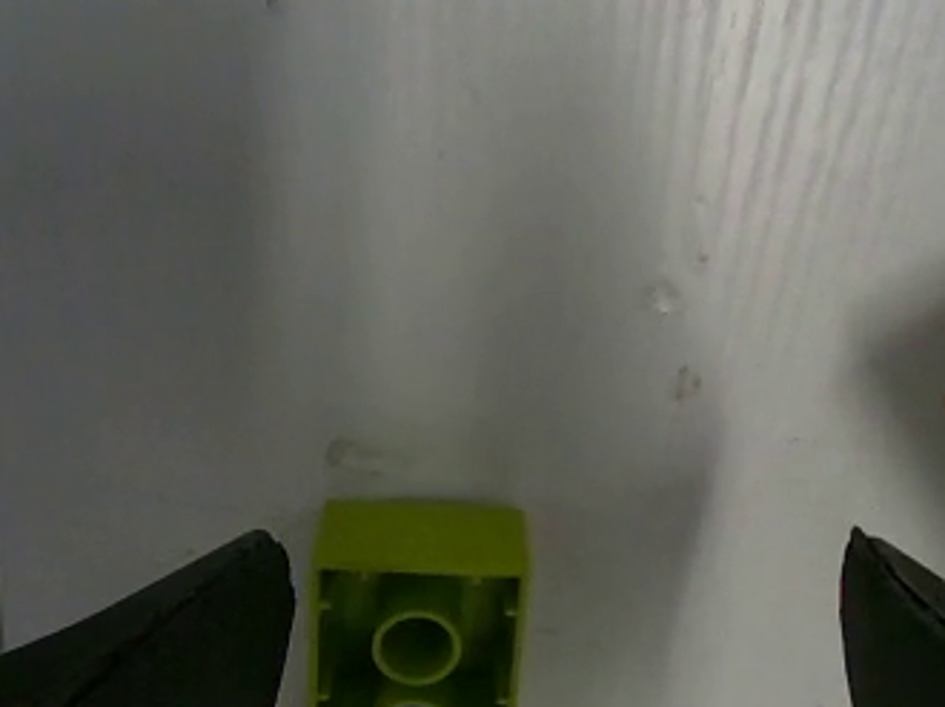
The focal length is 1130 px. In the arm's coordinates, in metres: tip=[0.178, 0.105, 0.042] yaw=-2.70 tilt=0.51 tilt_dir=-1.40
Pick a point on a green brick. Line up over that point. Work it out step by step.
Green brick: pixel (416, 602)
Where the gripper would land: (539, 450)
Offset right in the picture ≈ -0.020 m
Offset up in the picture ≈ -0.015 m
Picture right, in the arm's axes = (cos(yaw), sin(yaw)) = (cos(-2.70), sin(-2.70)) = (-0.904, -0.427)
Picture up, in the arm's axes = (-sin(yaw), cos(yaw)) = (0.427, -0.904)
Move = offset right × picture right + offset up × picture up = -0.020 × (-0.904, -0.427) + (-0.015) × (0.427, -0.904) = (0.012, 0.022) m
New position = tip + move = (0.178, 0.105) + (0.012, 0.022) = (0.190, 0.127) m
Distance to move = √(0.012² + 0.022²) = 0.025 m
Lined up before the move (within 0.02 m)? 0.025 ≥ 0.02, so no
